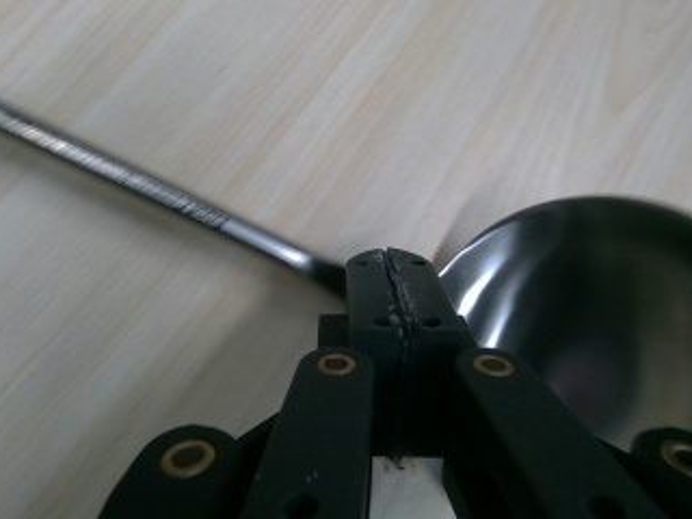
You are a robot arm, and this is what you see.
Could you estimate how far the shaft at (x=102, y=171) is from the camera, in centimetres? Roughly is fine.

11 cm.

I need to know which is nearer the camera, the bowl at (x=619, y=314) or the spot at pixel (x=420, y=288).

The spot at pixel (x=420, y=288).

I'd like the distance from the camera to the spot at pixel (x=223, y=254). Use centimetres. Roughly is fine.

11 cm.

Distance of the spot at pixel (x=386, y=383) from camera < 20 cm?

Yep.

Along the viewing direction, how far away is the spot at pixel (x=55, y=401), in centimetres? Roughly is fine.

10 cm.

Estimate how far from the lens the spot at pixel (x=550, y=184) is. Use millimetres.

141 mm.

